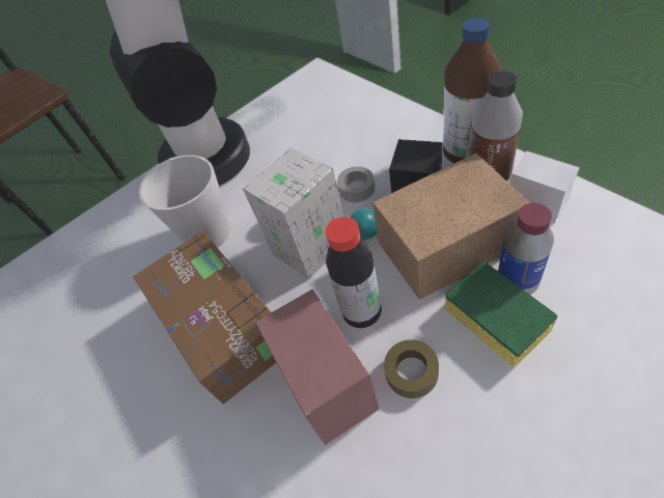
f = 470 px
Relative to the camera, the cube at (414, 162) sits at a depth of 58.4 cm.
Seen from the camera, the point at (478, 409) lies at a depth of 44.9 cm.
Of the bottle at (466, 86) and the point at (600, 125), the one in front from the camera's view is the bottle at (466, 86).
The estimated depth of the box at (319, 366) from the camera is 40.7 cm.
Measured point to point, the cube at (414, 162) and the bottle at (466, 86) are 10.7 cm apart.
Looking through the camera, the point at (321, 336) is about 42.4 cm away.
